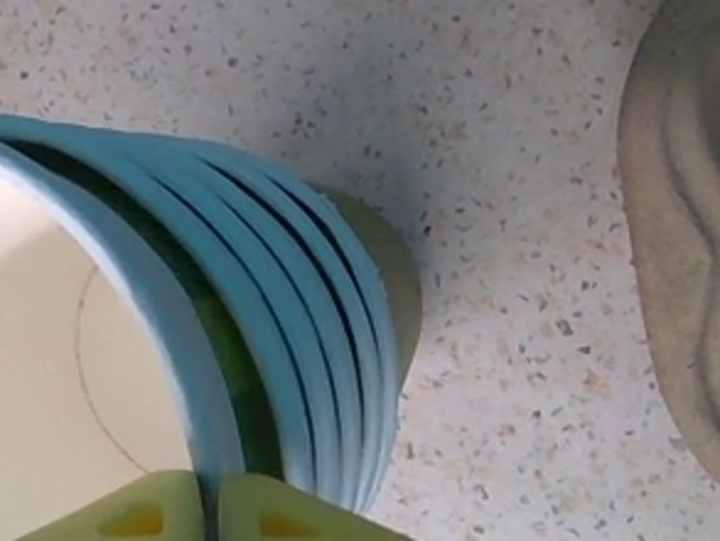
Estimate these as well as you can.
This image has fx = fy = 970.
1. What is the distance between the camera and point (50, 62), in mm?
The depth is 302 mm.
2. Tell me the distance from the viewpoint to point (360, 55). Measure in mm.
Its depth is about 280 mm.
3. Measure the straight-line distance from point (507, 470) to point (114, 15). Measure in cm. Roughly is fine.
Around 18 cm, point to point.
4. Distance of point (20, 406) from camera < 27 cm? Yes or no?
yes
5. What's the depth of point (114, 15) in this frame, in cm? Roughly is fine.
Close to 30 cm.
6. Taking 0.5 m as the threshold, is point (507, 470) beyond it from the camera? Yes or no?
no
